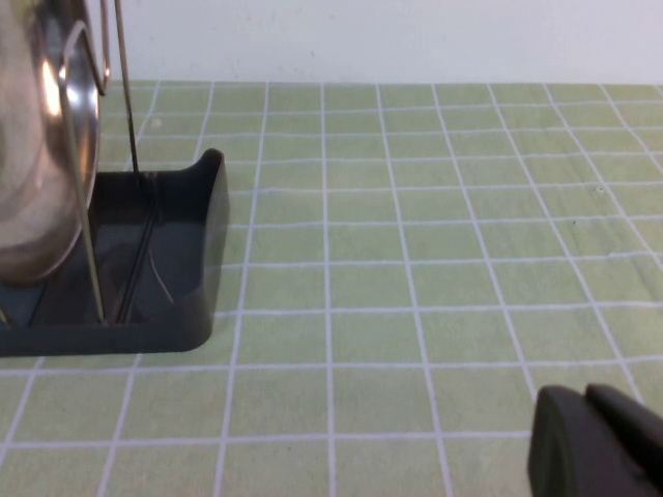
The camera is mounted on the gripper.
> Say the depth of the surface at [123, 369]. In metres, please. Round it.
0.34
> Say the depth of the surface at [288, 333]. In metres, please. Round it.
0.36
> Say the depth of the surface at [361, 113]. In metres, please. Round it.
0.57
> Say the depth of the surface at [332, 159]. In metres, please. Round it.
0.51
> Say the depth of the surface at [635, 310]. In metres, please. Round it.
0.39
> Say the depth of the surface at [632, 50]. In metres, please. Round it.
0.61
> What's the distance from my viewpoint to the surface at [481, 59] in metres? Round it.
0.61
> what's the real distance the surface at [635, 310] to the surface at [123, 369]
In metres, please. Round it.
0.30
